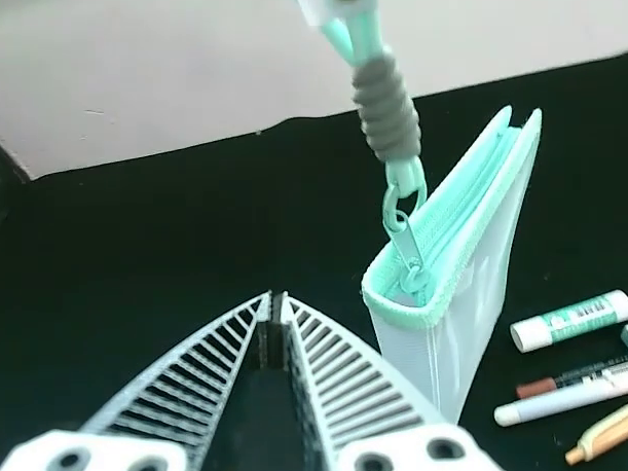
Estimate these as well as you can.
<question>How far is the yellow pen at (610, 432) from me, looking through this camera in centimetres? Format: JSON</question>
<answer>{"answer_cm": 28.1}</answer>
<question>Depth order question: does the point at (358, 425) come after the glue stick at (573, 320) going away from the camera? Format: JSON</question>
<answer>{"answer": false}</answer>
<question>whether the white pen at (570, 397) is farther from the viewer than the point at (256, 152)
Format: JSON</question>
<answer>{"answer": false}</answer>
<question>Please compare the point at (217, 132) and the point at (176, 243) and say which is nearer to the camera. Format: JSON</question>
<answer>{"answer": "point at (176, 243)"}</answer>
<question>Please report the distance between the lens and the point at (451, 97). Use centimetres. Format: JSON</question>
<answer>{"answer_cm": 52.6}</answer>
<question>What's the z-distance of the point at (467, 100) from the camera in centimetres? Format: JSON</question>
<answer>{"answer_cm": 51.7}</answer>
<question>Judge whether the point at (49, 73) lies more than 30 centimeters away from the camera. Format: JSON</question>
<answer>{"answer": true}</answer>
